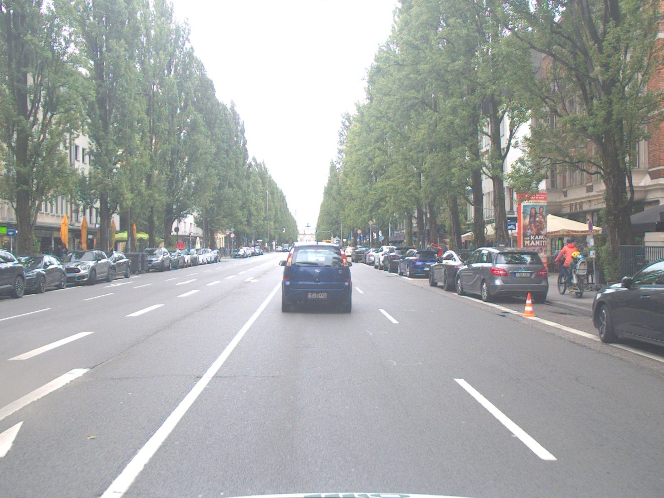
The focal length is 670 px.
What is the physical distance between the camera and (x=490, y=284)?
19.4 metres

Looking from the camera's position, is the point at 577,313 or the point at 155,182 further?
the point at 155,182

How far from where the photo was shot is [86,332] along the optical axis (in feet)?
40.3

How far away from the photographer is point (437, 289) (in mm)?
25215

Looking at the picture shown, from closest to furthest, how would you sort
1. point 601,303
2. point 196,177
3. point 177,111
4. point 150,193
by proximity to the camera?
point 601,303 → point 150,193 → point 177,111 → point 196,177

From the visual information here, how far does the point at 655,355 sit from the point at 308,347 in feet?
16.7

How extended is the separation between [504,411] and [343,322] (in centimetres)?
747

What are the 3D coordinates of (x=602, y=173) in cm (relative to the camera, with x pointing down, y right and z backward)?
(-252, 952, -2369)

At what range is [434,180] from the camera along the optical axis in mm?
41872

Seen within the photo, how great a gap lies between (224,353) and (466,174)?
27.9 m

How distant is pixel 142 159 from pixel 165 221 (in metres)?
14.9

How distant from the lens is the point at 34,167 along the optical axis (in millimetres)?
37604

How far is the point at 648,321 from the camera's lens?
32.9 ft

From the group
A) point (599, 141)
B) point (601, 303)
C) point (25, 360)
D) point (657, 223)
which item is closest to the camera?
point (25, 360)

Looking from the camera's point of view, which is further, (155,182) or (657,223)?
(155,182)

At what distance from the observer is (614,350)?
10205mm

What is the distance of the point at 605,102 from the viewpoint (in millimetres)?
22282

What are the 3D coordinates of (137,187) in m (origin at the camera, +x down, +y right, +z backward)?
(-4.73, -15.77, -54.21)

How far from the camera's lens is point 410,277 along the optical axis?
34.9 m

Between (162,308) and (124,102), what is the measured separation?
1566 inches

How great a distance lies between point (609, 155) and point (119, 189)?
127ft

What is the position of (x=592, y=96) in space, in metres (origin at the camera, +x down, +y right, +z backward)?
(-5.15, 9.27, -23.91)
